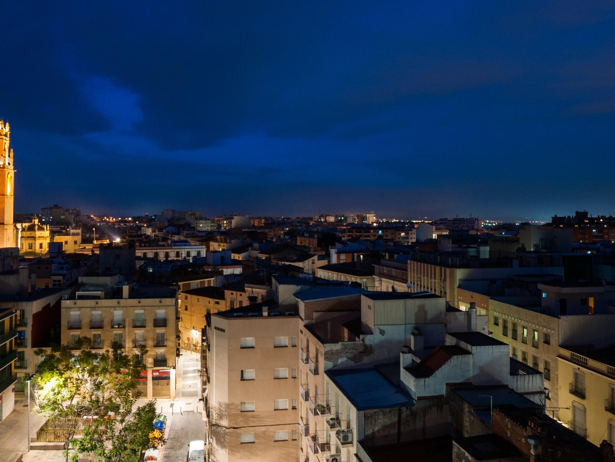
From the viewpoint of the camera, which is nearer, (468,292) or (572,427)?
(572,427)

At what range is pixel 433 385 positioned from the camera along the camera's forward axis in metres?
21.1

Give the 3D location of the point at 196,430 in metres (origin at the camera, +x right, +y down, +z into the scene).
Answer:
(-8.21, 14.58, 37.27)

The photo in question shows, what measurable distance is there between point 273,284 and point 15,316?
68.2 ft

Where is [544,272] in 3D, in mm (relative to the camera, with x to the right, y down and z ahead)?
(22374, 3934, 50095)

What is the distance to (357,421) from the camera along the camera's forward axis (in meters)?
20.2

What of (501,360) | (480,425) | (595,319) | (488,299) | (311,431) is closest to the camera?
(480,425)

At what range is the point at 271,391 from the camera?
2988cm

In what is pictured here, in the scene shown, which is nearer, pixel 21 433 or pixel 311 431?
pixel 311 431

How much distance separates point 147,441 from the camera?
1148 inches

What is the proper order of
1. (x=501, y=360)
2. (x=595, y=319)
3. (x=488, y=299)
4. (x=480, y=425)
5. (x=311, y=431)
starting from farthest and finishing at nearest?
(x=488, y=299) > (x=595, y=319) > (x=311, y=431) > (x=501, y=360) > (x=480, y=425)

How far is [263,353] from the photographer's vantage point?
29691mm

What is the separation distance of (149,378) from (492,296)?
2839cm

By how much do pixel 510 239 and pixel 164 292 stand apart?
163 ft

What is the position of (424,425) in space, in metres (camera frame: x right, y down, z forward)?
(4.56, 7.69, 20.77)

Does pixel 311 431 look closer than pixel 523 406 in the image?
No

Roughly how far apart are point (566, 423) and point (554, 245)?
1686 inches

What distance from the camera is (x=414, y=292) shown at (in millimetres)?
39297

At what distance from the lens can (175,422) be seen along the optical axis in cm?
3870

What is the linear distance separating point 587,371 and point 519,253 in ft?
99.0

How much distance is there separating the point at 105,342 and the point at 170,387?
21.9 feet

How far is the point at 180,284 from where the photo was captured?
212 feet

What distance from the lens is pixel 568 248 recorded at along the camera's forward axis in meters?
70.8
